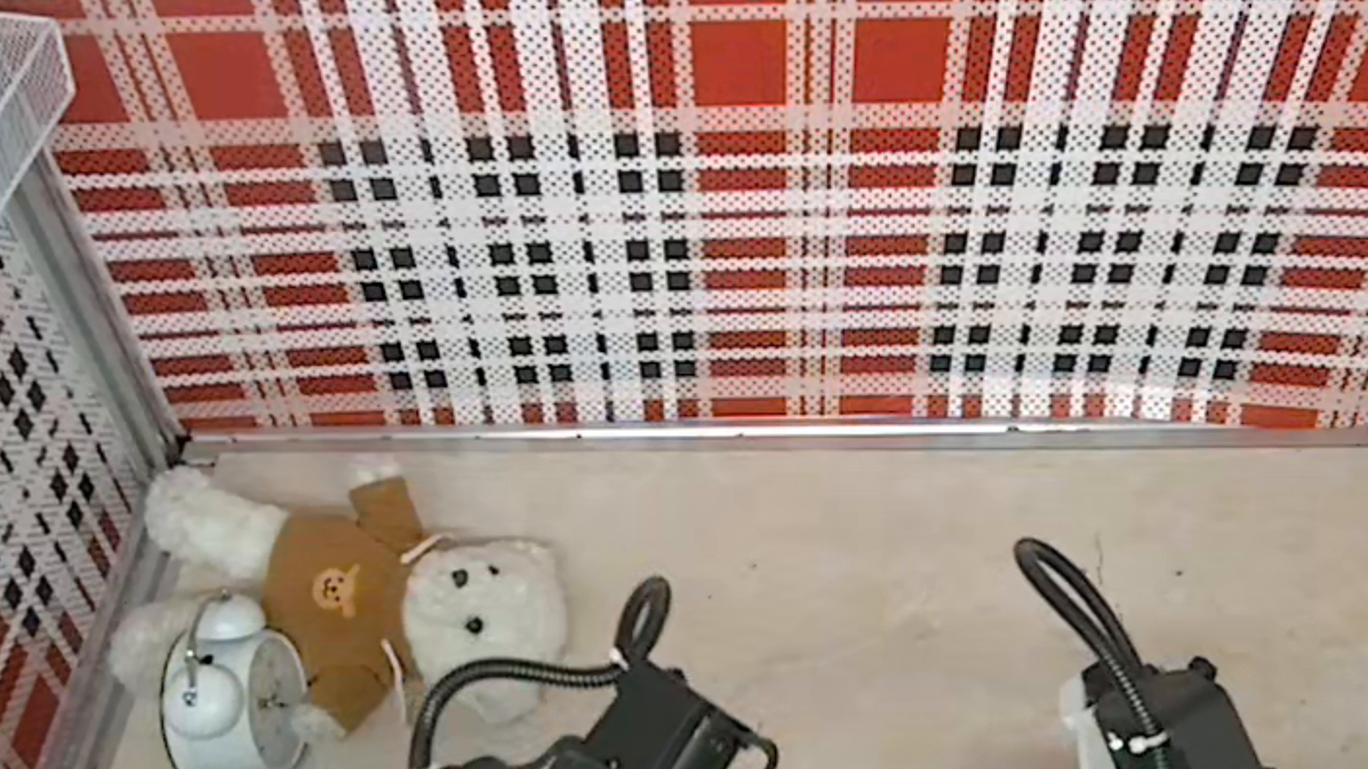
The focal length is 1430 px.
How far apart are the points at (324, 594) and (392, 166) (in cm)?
32.6
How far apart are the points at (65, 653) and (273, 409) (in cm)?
27.4
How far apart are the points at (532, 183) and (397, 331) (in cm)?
20.2
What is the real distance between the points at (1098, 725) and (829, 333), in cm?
60.6
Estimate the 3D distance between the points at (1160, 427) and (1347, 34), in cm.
39.0
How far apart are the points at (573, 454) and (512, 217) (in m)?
0.244
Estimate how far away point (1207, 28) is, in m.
0.995
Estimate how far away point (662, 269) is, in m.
1.162
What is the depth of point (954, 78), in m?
1.029
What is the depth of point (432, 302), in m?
1.179
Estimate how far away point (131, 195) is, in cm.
108.2
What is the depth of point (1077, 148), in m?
1.074
